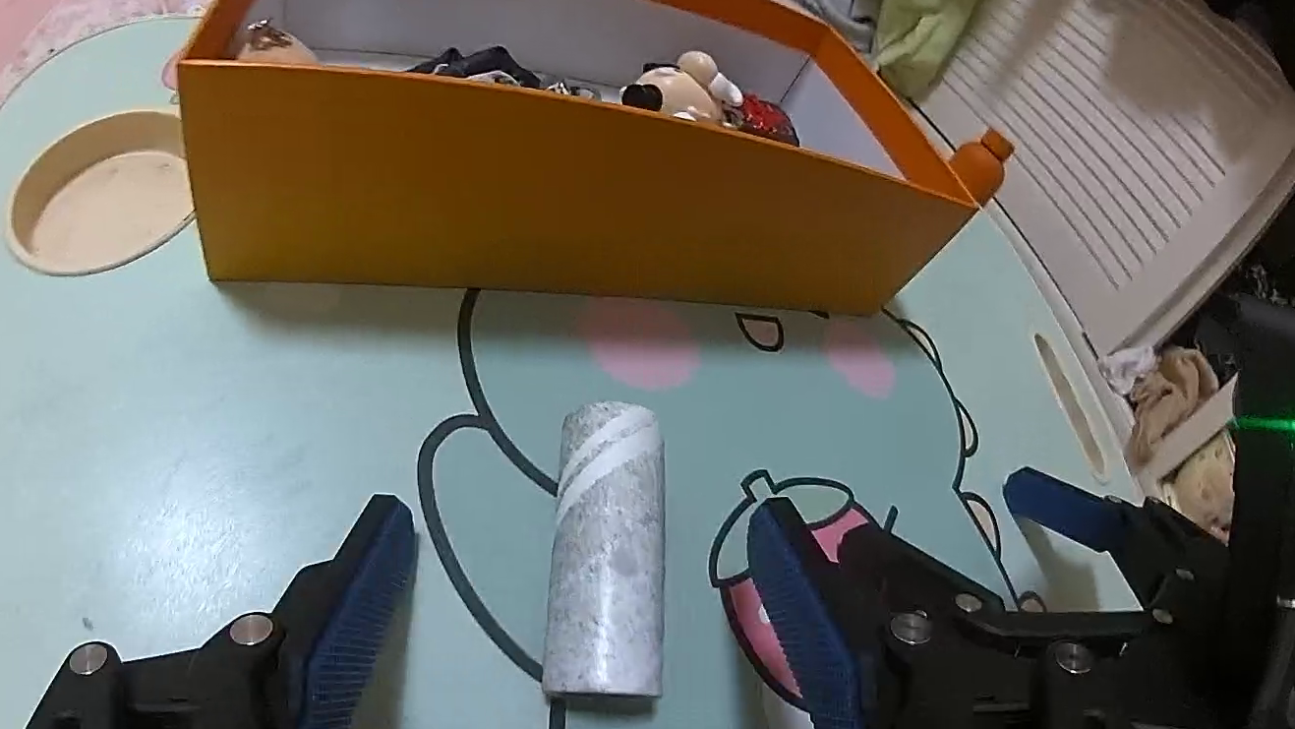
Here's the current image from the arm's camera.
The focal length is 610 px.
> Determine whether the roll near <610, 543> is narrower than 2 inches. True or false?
True
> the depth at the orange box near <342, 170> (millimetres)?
Approx. 129 millimetres
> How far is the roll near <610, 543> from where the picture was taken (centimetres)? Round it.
Approx. 12 centimetres
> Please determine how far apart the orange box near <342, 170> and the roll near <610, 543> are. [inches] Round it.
Approx. 4 inches
